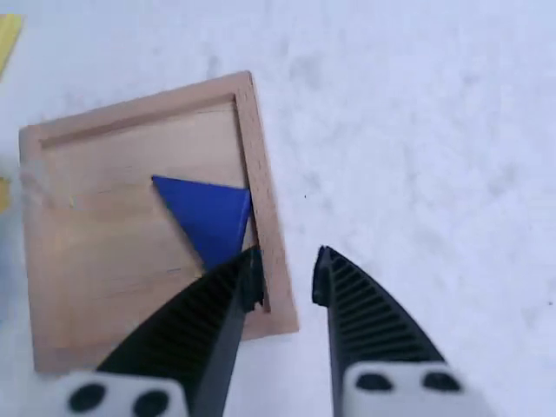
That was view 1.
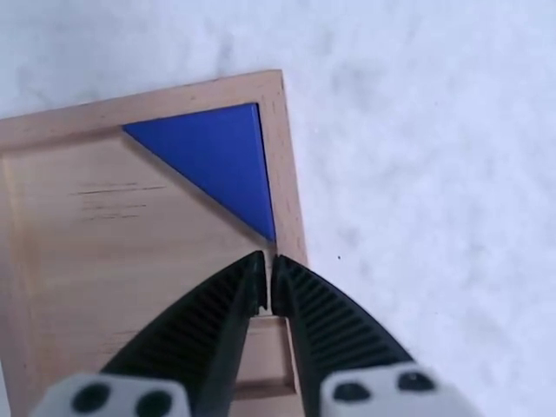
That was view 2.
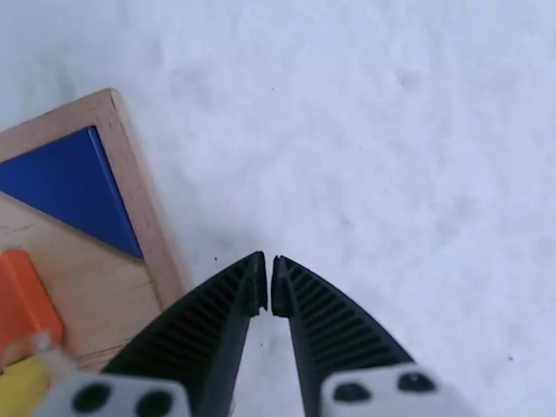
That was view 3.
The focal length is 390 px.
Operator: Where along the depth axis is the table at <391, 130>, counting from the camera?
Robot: 13.3 cm
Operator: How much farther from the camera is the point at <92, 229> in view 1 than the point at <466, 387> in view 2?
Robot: 4.9 cm
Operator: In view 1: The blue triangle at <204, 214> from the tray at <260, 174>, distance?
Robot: 3.1 cm
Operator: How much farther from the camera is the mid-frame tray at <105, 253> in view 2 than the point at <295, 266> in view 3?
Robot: 2.6 cm
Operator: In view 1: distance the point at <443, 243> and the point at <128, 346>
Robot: 13.3 cm
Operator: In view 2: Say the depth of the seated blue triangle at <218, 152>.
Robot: 13.3 cm
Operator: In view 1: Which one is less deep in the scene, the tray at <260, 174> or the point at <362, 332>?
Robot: the point at <362, 332>
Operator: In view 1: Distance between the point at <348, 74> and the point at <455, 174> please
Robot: 6.8 cm
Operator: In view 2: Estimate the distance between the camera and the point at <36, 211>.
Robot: 14.8 cm
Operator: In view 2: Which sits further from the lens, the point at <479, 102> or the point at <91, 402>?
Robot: the point at <479, 102>
